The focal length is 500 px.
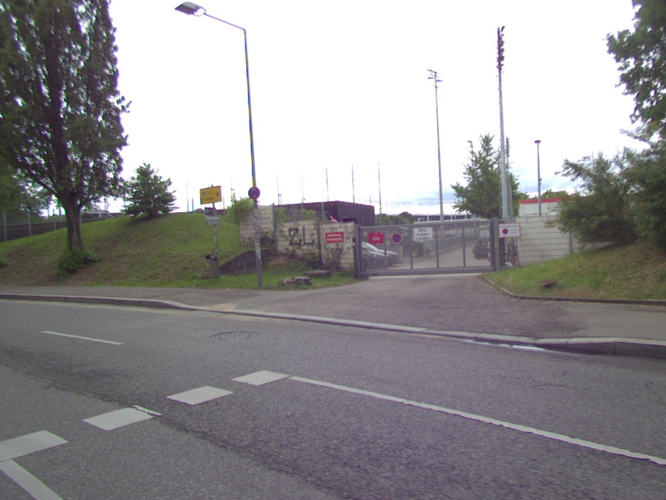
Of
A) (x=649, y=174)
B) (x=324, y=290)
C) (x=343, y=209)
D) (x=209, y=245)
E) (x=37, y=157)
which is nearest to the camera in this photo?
(x=649, y=174)

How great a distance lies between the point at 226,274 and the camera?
68.6ft

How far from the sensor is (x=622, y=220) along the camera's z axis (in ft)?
37.7

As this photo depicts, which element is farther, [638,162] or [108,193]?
[108,193]

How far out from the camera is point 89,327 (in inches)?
399

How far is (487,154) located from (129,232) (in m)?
51.2

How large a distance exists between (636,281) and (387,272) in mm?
10511

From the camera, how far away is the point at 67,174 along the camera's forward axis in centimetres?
2453

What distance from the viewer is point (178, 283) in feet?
64.7

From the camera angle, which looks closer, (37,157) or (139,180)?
(37,157)

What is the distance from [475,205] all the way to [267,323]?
61.0 metres

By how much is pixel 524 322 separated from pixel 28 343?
8.03m

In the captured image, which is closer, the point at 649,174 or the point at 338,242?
the point at 649,174

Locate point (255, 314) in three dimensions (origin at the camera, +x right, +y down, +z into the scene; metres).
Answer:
(-1.67, 1.37, 11.29)

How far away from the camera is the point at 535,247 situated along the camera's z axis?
17398mm

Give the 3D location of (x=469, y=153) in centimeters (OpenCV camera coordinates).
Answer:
(1911, -1310, 6871)

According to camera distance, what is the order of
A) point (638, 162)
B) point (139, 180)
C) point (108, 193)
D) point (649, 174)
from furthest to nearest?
point (139, 180), point (108, 193), point (638, 162), point (649, 174)

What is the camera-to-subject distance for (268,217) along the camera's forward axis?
2247 centimetres

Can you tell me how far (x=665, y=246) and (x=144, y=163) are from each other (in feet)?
96.2

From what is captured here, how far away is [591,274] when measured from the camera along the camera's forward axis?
1054 centimetres

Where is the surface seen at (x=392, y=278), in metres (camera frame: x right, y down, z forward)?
(2.32, 1.05, 19.11)

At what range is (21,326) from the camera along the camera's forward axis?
35.8ft

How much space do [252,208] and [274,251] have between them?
2167mm
